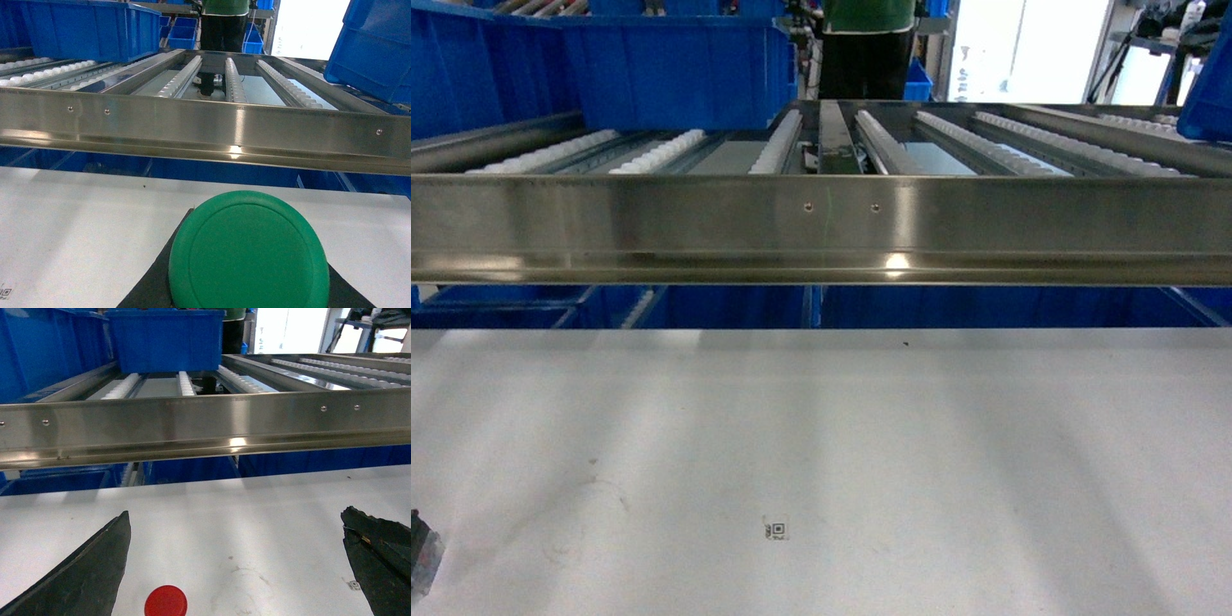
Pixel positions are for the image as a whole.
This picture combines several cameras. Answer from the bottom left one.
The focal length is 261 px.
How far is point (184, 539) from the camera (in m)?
0.38
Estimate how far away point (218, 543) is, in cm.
37.2
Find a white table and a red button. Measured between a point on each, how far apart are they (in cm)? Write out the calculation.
White table: at (257, 519), depth ~ 40.9 cm
Red button: at (165, 601), depth ~ 22.9 cm
Offset across the image ~ 12.0 cm
Depth offset = 40.9 - 22.9 = 18.0 cm
Straight-line distance = sqrt(offset across the image**2 + depth offset**2) = sqrt(12.0**2 + 18.0**2) = 21.6 cm
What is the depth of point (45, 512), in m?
0.42
